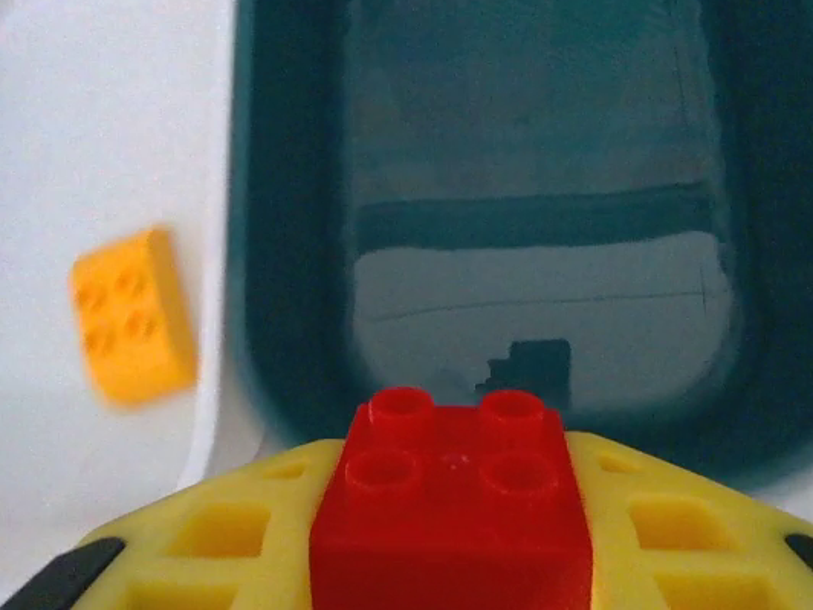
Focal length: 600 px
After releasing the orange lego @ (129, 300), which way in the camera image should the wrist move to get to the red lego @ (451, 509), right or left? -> right
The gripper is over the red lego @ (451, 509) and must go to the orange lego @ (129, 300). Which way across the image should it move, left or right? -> left
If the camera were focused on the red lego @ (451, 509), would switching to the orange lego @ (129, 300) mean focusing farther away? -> yes
